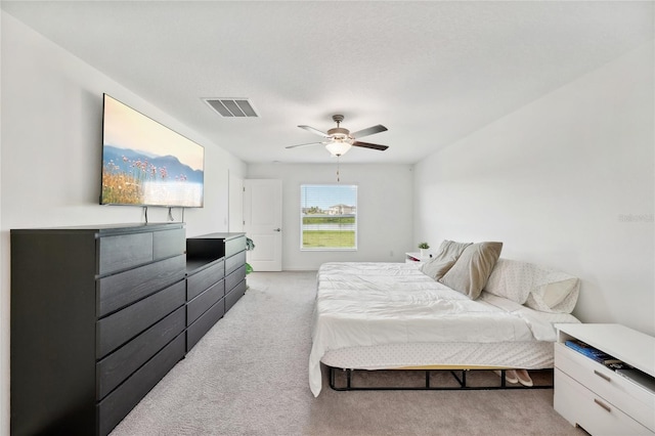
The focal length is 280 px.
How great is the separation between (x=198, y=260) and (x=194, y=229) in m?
0.61

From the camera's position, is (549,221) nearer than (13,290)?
No

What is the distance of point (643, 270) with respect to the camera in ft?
5.95

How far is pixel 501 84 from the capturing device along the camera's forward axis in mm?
2355

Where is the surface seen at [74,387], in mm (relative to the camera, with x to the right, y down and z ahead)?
(-1446, 967, 1581)

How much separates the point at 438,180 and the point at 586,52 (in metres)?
3.07

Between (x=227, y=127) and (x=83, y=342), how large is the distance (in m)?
2.76

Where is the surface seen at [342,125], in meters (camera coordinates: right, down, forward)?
(0.18, -1.14, 3.41)

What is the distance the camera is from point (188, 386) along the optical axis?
212 cm

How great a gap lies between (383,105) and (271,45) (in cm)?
136

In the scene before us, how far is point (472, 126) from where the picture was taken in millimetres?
3496

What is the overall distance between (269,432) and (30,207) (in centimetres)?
199

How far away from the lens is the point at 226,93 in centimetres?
256

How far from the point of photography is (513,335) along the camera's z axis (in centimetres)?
204

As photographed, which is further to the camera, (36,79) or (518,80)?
(518,80)

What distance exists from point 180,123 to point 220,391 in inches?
118

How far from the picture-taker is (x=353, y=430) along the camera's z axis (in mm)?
1698

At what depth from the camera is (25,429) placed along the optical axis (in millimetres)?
1583

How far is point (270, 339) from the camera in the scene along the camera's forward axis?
114 inches

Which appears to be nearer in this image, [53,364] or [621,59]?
[53,364]

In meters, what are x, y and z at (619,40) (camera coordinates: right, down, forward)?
(1.87, -1.14, 1.77)

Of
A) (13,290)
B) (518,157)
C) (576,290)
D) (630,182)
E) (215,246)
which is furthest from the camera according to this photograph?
(215,246)

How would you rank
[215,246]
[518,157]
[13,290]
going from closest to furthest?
[13,290], [518,157], [215,246]
